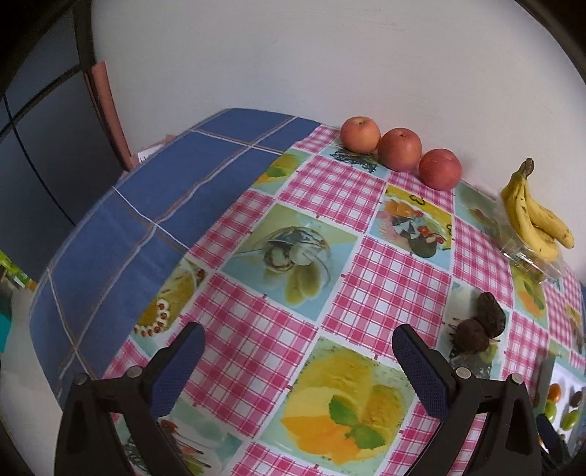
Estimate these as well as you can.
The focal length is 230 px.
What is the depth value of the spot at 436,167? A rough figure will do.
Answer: About 29cm.
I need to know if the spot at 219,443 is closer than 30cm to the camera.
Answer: Yes.
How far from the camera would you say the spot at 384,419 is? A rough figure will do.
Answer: Depth: 15cm.
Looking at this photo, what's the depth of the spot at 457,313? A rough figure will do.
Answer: Approximately 20cm.
